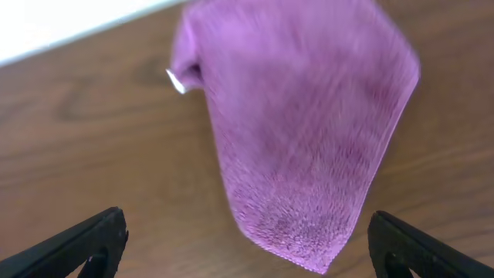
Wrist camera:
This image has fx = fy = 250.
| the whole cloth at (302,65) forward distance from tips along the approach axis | 13.6 centimeters. |
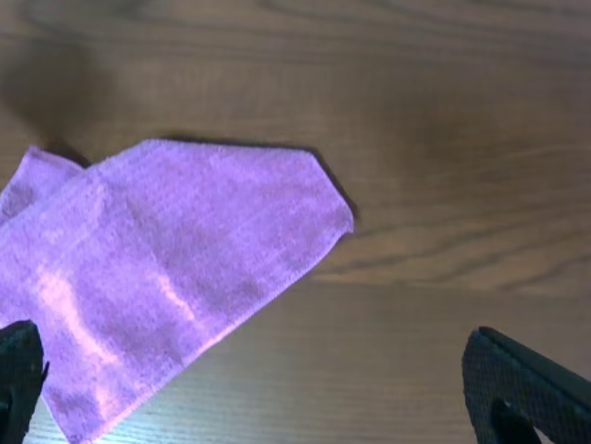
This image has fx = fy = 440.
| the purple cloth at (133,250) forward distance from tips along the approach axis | 21.5 centimeters. |
